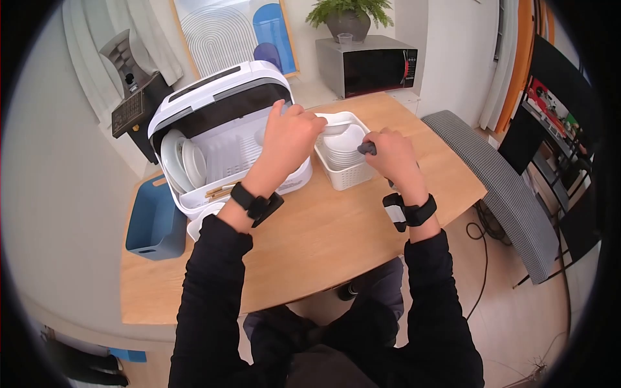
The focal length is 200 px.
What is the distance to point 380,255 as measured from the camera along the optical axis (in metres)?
0.373

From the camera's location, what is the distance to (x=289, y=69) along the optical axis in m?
0.944

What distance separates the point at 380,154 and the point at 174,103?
0.434 m

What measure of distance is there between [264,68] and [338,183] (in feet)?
1.036

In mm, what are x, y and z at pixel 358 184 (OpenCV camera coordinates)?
(138, -12, 482)

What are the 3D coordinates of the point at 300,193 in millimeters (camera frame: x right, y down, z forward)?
(-7, 10, 495)

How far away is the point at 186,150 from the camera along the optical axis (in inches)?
16.69

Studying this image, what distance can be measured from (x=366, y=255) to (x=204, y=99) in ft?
1.497

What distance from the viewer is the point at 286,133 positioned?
267 mm

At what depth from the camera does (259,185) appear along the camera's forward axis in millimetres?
269

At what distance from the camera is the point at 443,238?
0.883 ft

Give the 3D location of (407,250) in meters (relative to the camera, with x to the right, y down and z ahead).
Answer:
(0.188, 0.111, 0.313)

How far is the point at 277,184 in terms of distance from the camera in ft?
0.929

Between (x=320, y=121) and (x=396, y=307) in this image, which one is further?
(x=396, y=307)

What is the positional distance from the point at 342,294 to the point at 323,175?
2.745 ft

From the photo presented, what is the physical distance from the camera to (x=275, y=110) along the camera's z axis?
289 mm

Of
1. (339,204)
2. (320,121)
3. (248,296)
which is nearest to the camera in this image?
(320,121)

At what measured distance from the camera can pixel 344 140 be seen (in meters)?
0.461

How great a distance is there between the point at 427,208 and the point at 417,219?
0.084 feet

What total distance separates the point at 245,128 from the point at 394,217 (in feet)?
1.647

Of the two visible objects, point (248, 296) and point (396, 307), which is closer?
point (248, 296)

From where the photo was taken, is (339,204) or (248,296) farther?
(339,204)

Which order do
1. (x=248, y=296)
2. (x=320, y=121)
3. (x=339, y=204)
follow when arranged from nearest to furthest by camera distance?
(x=320, y=121)
(x=248, y=296)
(x=339, y=204)
